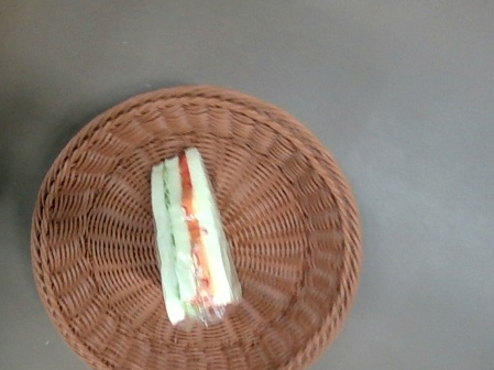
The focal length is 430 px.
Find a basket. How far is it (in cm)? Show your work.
Position in the image: (283, 192)
Edge pixels: (40, 188), (350, 302)
Size in the image = sqrt((350 - 40)^2 + (302 - 188)^2) = 330 px
Real size ≈ 28.9 cm
Depth = focal length * real size / size in the image = 430 * 28.9 / 330 = 37.7 cm
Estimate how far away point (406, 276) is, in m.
0.432
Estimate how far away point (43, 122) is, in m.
0.407
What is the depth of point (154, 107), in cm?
34.5
